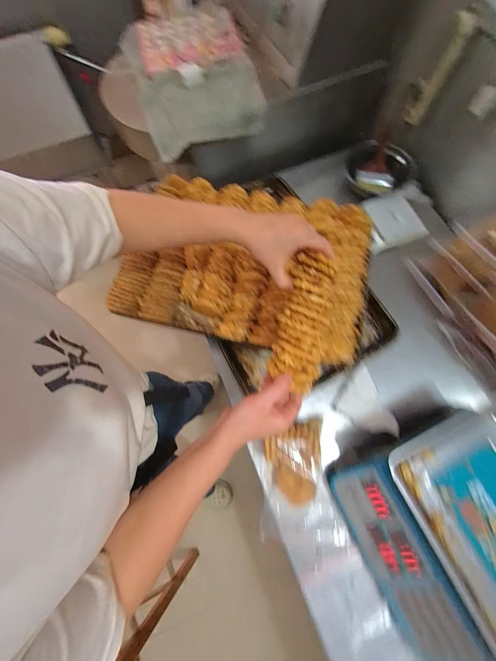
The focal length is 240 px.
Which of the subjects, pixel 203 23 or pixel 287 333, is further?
pixel 203 23

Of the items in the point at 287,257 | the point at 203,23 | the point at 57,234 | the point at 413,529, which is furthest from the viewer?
the point at 203,23

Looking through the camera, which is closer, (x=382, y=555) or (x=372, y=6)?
(x=382, y=555)

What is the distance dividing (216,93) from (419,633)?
1246 mm

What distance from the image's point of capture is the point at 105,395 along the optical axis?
0.25 m

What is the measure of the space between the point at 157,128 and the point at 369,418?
3.059 ft

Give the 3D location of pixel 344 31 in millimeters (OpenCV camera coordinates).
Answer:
(314, -976, 772)

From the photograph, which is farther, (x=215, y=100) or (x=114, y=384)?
(x=215, y=100)

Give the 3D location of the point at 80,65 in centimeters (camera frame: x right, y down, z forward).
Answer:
(-66.0, -104.6, 93.2)

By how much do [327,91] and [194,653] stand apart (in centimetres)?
231.9

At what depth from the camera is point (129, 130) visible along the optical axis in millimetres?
653

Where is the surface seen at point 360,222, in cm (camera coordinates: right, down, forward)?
(27.2, -26.1, 56.9)

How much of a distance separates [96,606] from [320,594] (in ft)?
1.48

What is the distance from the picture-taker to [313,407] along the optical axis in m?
0.57

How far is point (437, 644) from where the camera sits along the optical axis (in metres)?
0.40

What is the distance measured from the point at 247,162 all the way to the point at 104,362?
744mm

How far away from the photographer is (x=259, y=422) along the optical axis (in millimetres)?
318

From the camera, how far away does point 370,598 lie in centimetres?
45.0

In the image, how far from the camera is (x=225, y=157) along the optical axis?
2.298 ft

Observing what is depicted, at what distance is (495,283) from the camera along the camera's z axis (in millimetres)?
509

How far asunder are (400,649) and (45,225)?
33.75 inches

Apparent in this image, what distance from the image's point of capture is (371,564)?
0.46 metres

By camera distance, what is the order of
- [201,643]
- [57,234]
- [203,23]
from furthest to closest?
1. [201,643]
2. [203,23]
3. [57,234]
